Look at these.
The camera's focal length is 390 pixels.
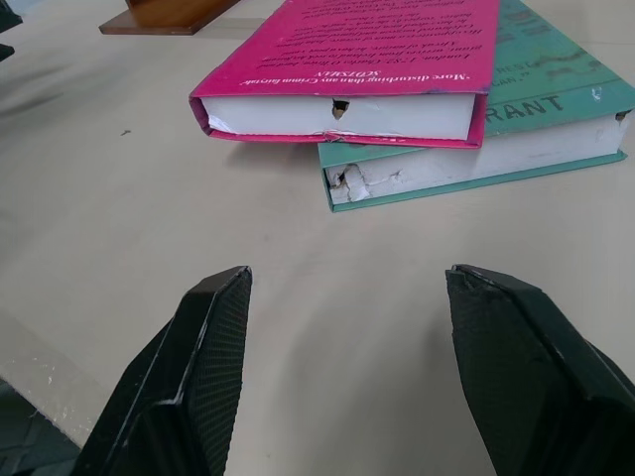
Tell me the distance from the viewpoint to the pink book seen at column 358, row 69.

0.201 m

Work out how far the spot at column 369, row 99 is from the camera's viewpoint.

0.188 m

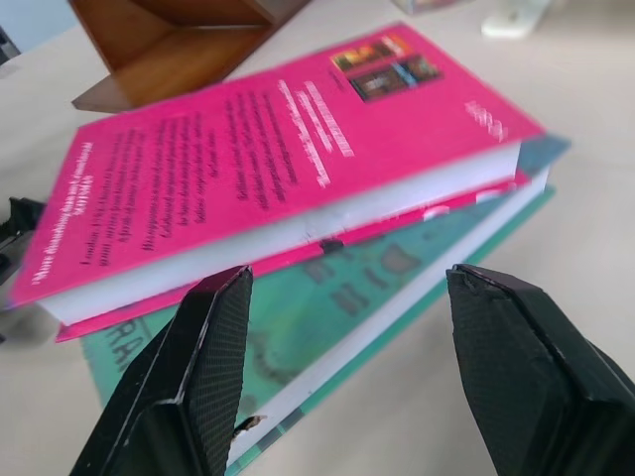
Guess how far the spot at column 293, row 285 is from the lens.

0.164 m

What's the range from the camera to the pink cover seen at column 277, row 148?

0.185 m

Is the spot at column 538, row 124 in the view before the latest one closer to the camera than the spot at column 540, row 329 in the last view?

no

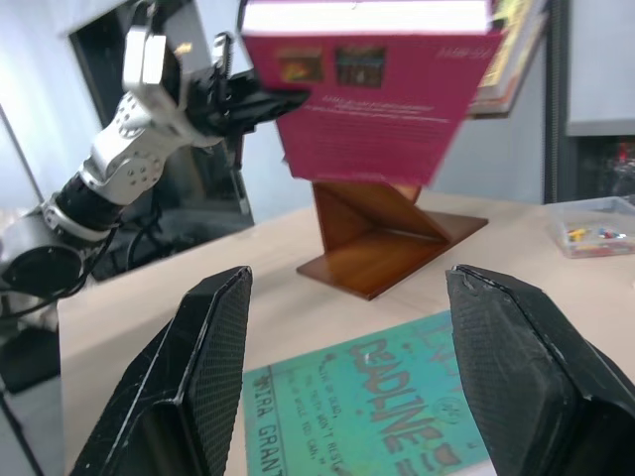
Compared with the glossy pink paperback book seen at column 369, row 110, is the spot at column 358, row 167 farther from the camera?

yes

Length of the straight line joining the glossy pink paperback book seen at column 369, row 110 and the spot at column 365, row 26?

0.075 m

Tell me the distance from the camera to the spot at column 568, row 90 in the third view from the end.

0.200 m

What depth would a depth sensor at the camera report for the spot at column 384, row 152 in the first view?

0.197 m

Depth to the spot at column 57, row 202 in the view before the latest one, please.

0.191 m

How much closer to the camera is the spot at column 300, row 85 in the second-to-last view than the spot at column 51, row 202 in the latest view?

0.157 m

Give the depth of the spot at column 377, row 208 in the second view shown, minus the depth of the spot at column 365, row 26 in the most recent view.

-0.086 m

